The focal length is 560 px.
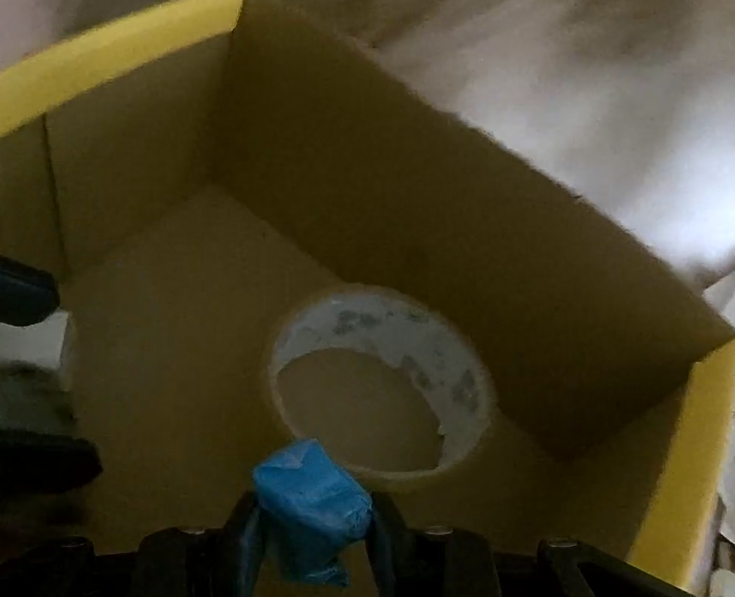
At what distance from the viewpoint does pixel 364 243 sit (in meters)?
0.24

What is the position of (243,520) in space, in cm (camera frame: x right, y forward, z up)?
(-2.5, 10.7, -4.5)

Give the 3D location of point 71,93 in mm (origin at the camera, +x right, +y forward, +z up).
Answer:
(-99, 167, 75)

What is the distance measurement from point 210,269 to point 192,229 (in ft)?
0.09

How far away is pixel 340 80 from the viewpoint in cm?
20.0

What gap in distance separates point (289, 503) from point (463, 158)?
0.13 meters

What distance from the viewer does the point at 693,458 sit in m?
0.14

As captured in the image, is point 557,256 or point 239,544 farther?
point 557,256

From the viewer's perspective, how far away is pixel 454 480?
0.23 m

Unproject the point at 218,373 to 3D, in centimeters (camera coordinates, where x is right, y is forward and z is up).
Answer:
(-6.2, 22.6, -3.0)

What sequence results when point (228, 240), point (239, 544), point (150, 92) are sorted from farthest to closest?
point (228, 240) → point (150, 92) → point (239, 544)

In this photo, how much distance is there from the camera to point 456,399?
0.22m

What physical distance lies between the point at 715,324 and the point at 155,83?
0.735 feet

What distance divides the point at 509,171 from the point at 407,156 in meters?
0.04

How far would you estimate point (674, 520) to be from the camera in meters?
0.12

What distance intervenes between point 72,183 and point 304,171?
0.321 ft

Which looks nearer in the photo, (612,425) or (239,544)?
(239,544)

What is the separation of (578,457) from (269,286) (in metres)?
0.16

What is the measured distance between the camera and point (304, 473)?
126 mm

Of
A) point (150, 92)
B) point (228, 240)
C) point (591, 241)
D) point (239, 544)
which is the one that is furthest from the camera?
point (228, 240)

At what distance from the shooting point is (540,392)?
0.23 m

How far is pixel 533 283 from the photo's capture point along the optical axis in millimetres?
201

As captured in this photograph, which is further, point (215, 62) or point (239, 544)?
point (215, 62)
